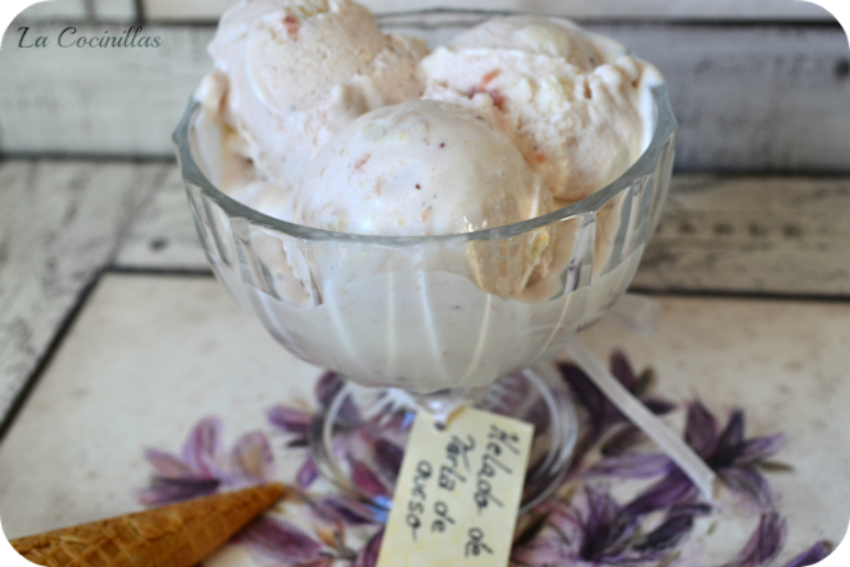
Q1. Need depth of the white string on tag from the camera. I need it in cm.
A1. 29.3

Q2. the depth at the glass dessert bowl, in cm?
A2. 23.6

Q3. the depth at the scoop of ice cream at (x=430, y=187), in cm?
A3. 23.4

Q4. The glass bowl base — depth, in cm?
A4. 31.6

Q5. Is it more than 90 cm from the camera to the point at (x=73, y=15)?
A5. No

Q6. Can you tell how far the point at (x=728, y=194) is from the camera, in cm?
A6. 38.6

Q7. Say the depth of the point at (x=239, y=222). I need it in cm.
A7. 24.0

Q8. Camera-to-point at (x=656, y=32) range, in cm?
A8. 36.4

